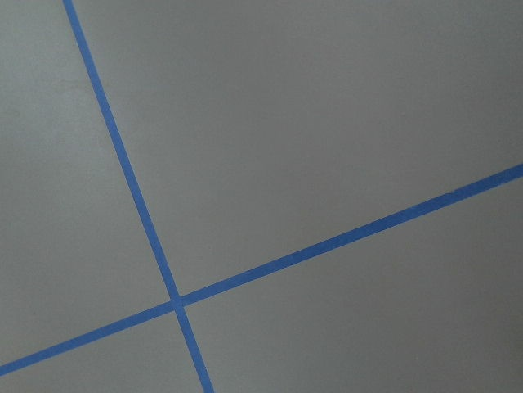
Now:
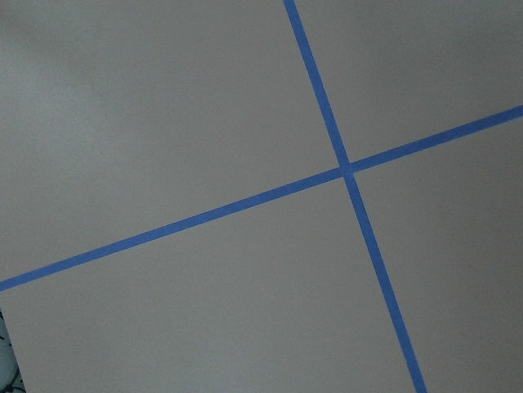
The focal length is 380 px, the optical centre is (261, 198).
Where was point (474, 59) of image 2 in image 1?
[292, 187]
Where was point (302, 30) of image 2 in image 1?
[131, 166]
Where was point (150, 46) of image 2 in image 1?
[3, 186]
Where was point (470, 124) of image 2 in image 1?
[293, 254]
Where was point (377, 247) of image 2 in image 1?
[212, 380]
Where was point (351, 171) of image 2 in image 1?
[184, 303]
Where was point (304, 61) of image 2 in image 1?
[134, 196]
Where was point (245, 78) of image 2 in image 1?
[84, 214]
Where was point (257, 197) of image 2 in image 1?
[101, 330]
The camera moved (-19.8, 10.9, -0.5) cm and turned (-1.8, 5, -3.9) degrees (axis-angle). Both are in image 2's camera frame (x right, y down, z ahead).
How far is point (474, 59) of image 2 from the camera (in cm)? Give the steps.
In image 1: (292, 187)
Lens distortion: small
Without the rotation = (292, 187) rotated by (1.8, -5, 3.9) degrees = (260, 176)
Parallax in x = 260 - 474 = -214 px
Pixels from centre = 260 - 261 = -1 px
Depth = (focal length × move right - pixels from centre × move ahead) / parallax = (380 × (-19.8) - (-1) × (-0.5)) / (-214) = (-7524 - 0.5) / (-214) = -7524.5 / (-214) = 35.2 cm
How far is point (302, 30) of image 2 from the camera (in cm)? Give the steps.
In image 1: (131, 166)
Lens distortion: small
Without the rotation = (131, 166) rotated by (1.8, -5, 3.9) degrees = (95, 142)
Parallax in x = 95 - 302 = -207 px
Pixels from centre = 95 - 261 = -166 px
Depth = (focal length × move right - pixels from centre × move ahead) / parallax = (380 × (-19.8) - (-166) × (-0.5)) / (-207) = (-7524 - 83) / (-207) = -7607 / (-207) = 36.7 cm
